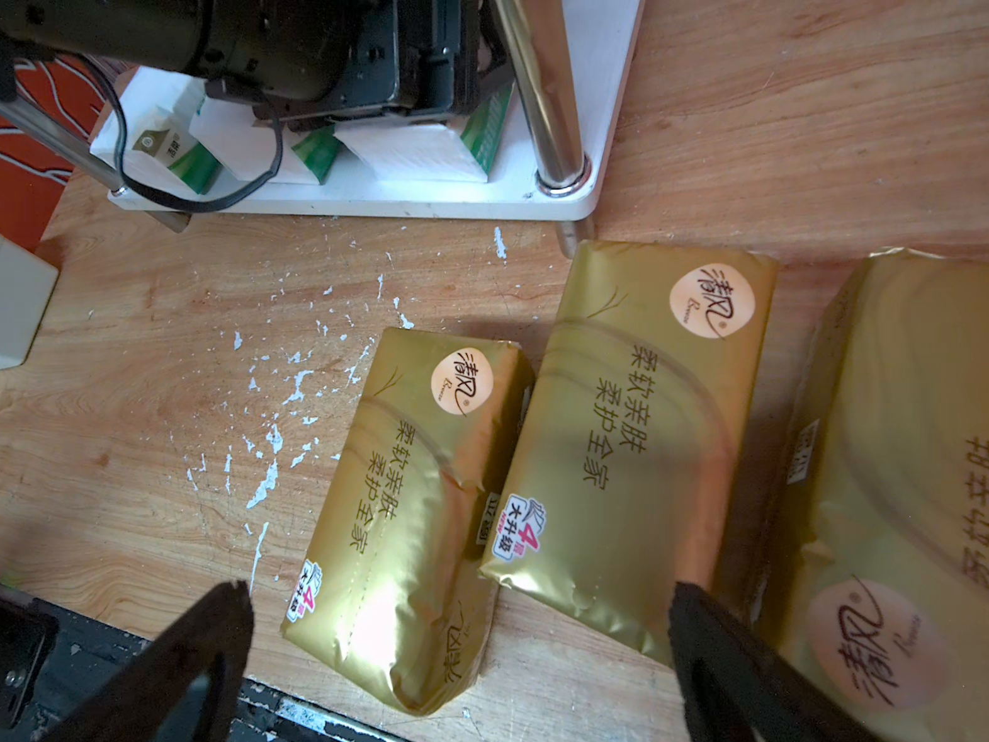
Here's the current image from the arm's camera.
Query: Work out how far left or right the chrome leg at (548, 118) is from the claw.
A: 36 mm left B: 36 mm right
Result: B
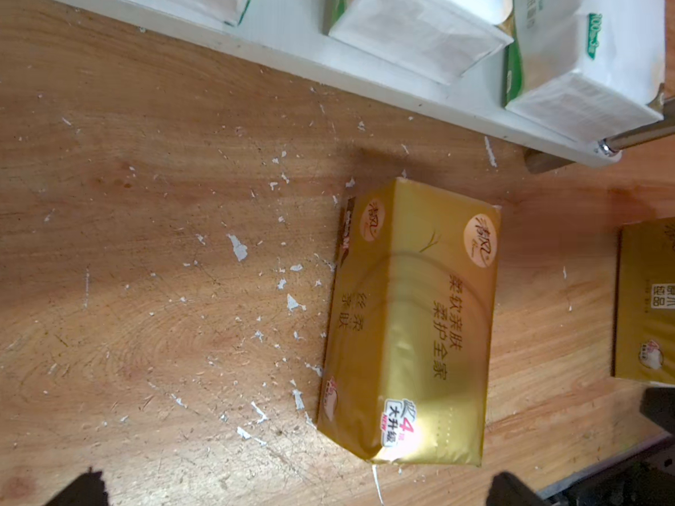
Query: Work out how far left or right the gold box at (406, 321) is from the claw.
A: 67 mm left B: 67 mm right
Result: B
